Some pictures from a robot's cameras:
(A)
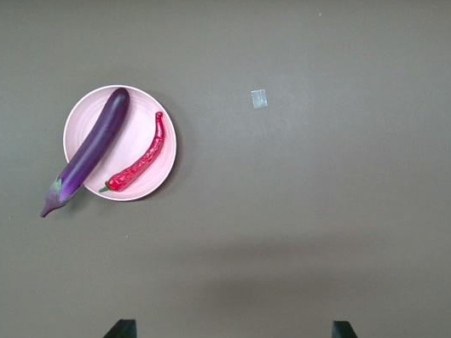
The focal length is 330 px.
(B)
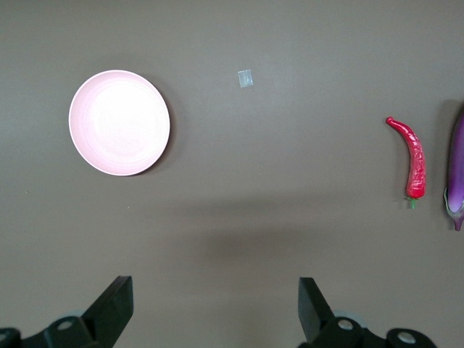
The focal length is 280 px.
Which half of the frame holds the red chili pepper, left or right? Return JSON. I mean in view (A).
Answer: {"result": "left"}
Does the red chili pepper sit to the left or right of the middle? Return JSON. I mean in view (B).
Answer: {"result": "right"}
